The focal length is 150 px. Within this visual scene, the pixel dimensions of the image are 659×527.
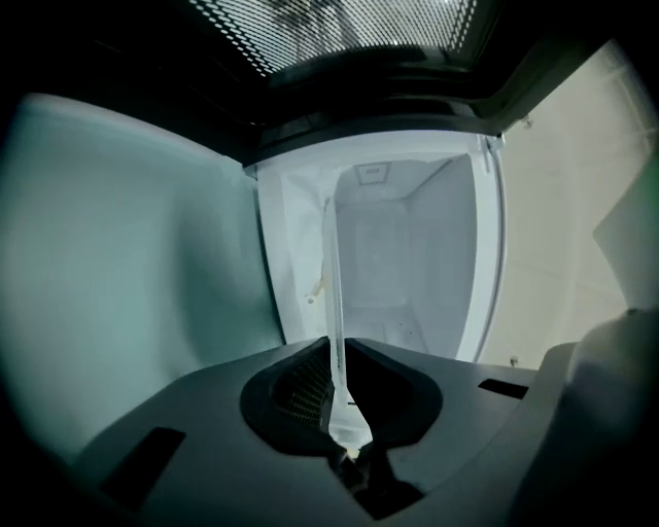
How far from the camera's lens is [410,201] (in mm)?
300

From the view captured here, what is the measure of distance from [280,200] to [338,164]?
0.216 feet

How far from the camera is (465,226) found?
120 mm

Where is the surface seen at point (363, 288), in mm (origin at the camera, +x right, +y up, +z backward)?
(77, -68, -397)

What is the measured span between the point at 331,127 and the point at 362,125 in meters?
0.026

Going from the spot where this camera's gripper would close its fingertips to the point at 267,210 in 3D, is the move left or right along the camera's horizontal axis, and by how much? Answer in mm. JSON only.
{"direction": "left", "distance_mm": 76}

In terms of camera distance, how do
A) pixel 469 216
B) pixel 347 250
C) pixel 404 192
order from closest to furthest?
pixel 469 216 < pixel 404 192 < pixel 347 250

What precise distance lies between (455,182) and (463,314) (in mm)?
132

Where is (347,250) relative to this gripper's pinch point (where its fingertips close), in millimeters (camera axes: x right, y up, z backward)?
(25, 83, -276)

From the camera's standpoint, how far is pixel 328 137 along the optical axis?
10.5cm

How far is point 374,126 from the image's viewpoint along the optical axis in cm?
9.5

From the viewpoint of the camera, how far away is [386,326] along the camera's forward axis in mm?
332

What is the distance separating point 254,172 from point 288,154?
0.144 feet

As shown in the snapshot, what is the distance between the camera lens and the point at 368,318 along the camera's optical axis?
0.365 metres

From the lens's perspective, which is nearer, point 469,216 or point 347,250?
point 469,216

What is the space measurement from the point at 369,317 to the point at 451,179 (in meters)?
0.329

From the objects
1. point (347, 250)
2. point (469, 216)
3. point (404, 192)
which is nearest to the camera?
point (469, 216)

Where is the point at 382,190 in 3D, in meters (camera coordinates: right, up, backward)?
(0.094, 0.140, -0.282)

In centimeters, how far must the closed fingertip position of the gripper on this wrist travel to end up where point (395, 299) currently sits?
31.3

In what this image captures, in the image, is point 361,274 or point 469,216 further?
point 361,274

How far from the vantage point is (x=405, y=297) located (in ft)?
1.218

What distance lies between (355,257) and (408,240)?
13.3 cm

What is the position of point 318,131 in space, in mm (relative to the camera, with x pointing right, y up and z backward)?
(-13, 108, -105)

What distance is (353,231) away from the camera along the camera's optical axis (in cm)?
37.3

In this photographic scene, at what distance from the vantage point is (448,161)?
117mm
